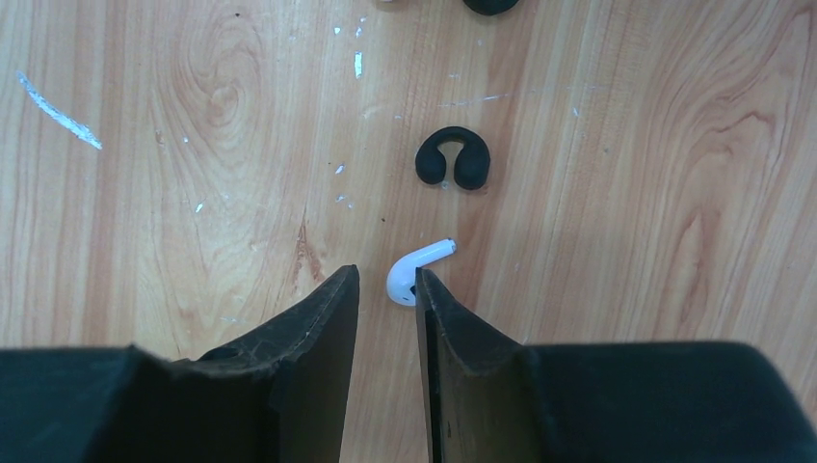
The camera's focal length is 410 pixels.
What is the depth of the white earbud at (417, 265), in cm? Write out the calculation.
Actual size ≈ 2.9 cm
Endpoints: (392, 300), (435, 243)
Size in the image = √((435 - 392)² + (300 - 243)²) = 71 px
Distance = focal length × actual size / size in the image = 410 × 2.9 / 71 = 16.7 cm
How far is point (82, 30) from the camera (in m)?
0.140
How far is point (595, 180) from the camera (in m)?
0.163
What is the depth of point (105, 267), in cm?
15.6
